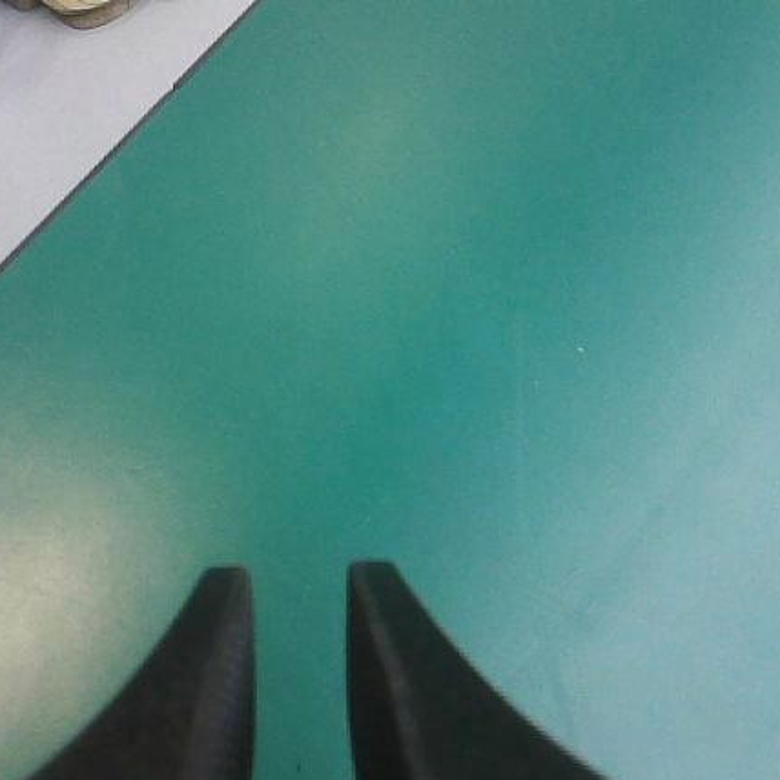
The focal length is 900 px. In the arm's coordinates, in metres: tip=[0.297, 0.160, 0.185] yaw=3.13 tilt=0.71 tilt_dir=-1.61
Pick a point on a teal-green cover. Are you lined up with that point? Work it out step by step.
Teal-green cover: pixel (534, 274)
Going straight down, the gripper lands at: (289, 669)
Offset right in the picture ≈ 0.075 m
Offset up in the picture ≈ 0.108 m
Picture right, in the arm's axes = (cos(yaw), sin(yaw)) = (cos(3.13), sin(3.13)) = (-1.000, 0.012)
Picture up, in the arm's axes = (-sin(yaw), cos(yaw)) = (-0.012, -1.000)
Move = offset right × picture right + offset up × picture up = 0.075 × (-1.000, 0.012) + 0.108 × (-0.012, -1.000) = (-0.076, -0.107) m
Goal = tip + move = (0.297, 0.160) + (-0.076, -0.107) = (0.221, 0.053) m
Length of the move = √((-0.076)² + (-0.107)²) = 0.131 m
Lined up (within 0.02 m)? 0.131 ≥ 0.02, so no
